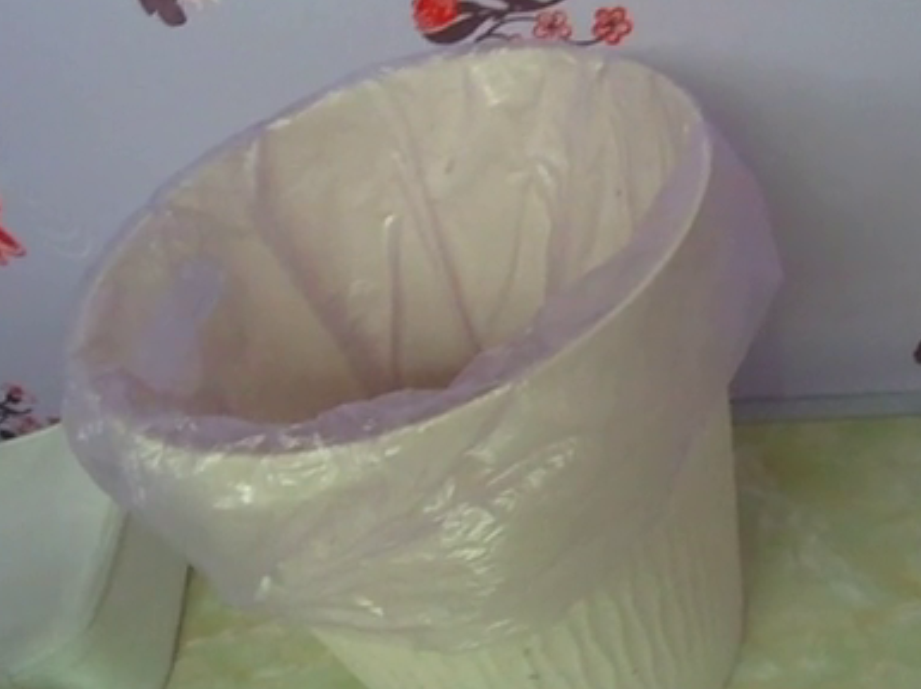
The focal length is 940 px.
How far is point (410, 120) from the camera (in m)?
0.470
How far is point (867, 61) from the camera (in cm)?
48.8
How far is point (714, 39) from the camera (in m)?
0.497
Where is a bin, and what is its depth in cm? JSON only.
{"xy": [405, 357], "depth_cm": 55.1}
